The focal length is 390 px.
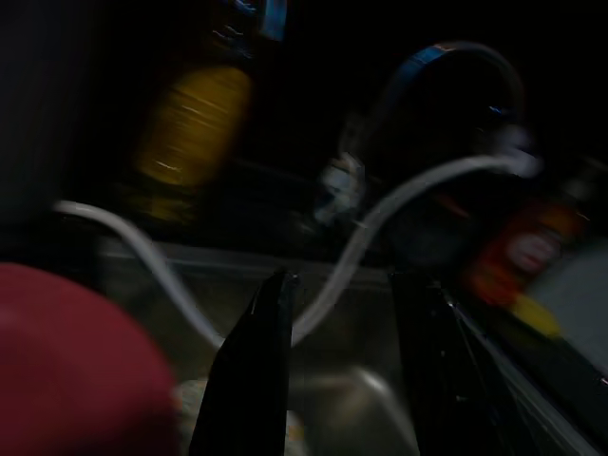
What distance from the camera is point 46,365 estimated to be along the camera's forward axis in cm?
21.2

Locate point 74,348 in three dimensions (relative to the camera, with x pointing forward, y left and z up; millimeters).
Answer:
(221, 134, -70)

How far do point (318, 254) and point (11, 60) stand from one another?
36.0 centimetres

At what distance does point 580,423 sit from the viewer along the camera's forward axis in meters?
0.491

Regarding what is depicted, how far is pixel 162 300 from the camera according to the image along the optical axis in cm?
35.2

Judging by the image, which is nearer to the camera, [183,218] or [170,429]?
[170,429]

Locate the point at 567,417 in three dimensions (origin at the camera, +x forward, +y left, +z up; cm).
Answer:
(49.4, -34.0, -24.7)

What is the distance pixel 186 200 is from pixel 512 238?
1.621ft

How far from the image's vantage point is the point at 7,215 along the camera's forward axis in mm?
262

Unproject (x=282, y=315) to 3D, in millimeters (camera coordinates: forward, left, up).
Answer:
(86, 5, -20)

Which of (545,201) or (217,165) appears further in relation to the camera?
(545,201)

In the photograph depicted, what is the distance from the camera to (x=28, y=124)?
23.5cm

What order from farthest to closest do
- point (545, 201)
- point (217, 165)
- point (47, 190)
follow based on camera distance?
1. point (545, 201)
2. point (217, 165)
3. point (47, 190)

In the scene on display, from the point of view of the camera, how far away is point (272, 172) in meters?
0.502

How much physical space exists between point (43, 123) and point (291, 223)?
1.026 feet

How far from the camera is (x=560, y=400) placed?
0.512 m

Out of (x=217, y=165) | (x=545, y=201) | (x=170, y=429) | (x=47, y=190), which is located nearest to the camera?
(x=170, y=429)

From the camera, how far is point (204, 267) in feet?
1.297

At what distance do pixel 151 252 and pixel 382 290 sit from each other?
343 mm

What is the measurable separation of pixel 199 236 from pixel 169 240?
0.108 ft

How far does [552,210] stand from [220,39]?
529 millimetres

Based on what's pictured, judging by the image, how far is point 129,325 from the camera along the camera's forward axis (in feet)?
0.775

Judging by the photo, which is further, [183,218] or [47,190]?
[183,218]
